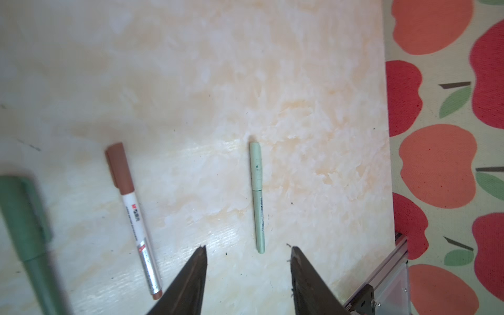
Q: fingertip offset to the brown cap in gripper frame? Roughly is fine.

left: 11 cm; up: 1 cm; forward: 7 cm

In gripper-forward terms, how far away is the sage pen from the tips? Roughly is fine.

12 cm

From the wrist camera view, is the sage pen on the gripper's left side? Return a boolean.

false

